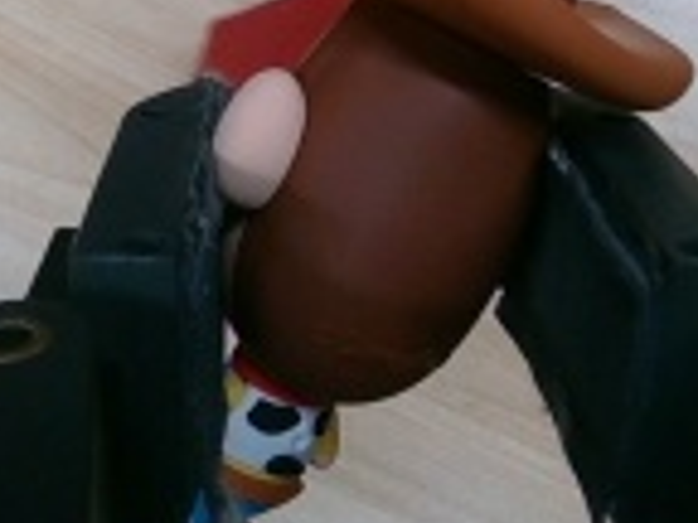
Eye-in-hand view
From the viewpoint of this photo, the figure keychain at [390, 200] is 88 millimeters away.
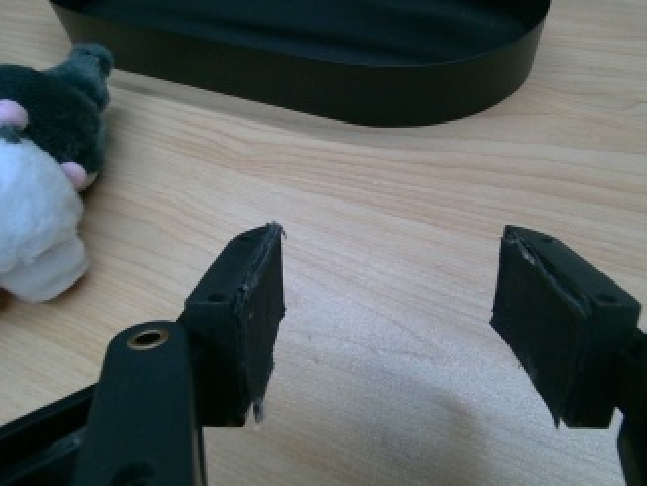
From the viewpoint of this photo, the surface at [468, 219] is 161 millimeters away.
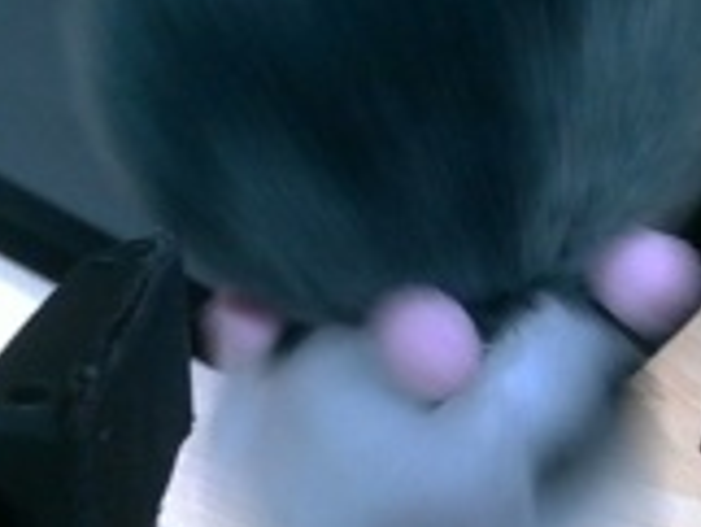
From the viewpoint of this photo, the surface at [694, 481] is 241 millimeters away.
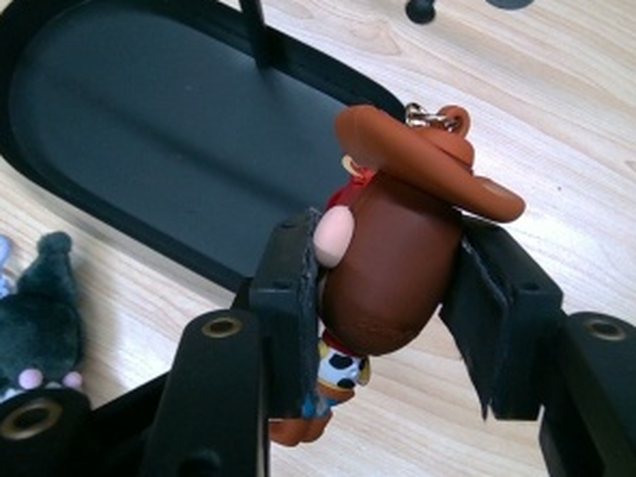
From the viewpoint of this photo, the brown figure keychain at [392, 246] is 88 millimeters away.
